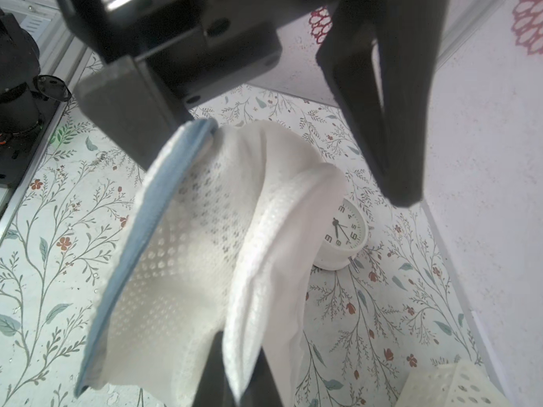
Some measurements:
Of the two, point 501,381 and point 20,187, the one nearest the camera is point 20,187.
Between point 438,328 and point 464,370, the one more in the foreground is point 464,370.
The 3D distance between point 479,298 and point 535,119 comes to 30.6 cm.
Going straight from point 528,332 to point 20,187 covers 79.3 cm.
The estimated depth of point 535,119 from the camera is 50.7 cm.
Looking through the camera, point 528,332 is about 48.5 cm away.
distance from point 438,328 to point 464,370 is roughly 12.1 cm
